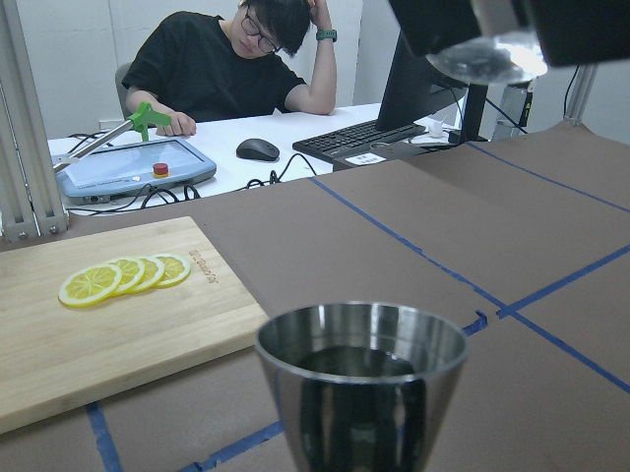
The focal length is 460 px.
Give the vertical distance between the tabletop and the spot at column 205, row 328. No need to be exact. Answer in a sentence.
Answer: It's 16 mm up.
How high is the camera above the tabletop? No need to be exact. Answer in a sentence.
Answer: It's 300 mm up.
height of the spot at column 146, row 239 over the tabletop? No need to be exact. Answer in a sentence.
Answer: It's 16 mm up.
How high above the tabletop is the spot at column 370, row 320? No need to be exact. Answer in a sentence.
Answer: It's 205 mm up.
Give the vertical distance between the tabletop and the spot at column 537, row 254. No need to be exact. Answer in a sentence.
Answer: Its height is 0 mm.
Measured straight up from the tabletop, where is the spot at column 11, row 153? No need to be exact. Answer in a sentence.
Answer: It's 107 mm up.
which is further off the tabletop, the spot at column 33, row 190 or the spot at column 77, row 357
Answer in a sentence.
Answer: It's the spot at column 33, row 190.
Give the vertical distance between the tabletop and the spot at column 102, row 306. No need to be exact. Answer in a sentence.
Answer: It's 16 mm up.
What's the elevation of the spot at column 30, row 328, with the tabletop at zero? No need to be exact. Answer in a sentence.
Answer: Its height is 16 mm.
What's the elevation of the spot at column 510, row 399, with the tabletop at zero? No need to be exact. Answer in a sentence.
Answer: Its height is 0 mm.
